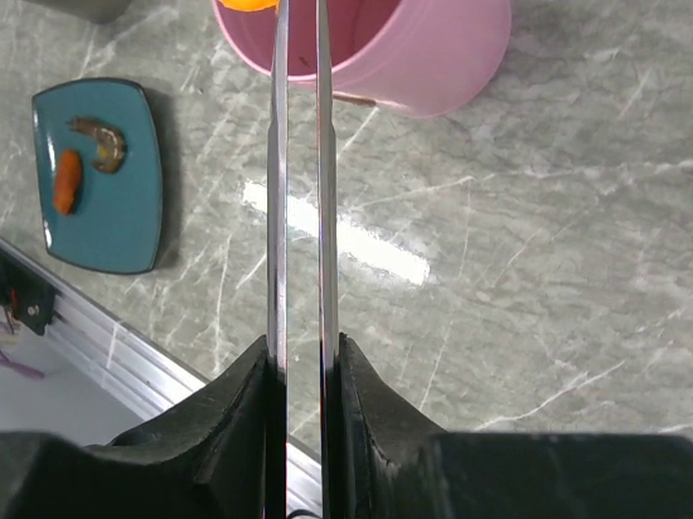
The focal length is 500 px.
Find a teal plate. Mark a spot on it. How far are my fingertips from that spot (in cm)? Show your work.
Where the fingertips would meet: at (306, 346), depth ≈ 14.9 cm
Teal plate: at (111, 231), depth ≈ 49.8 cm
Ahead = object depth − fingertip depth = 49.8 − 14.9 = 34.9 cm
Right of the fingertips ≈ -20.9 cm
Down from the fingertips ≈ -7.2 cm
Total distance = √(ahead² + right² + down²) = √(34.9² + (-20.9)² + (-7.2)²) = 41.3 cm
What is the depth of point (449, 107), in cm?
32.0
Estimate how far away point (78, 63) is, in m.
0.498
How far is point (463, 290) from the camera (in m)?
0.349
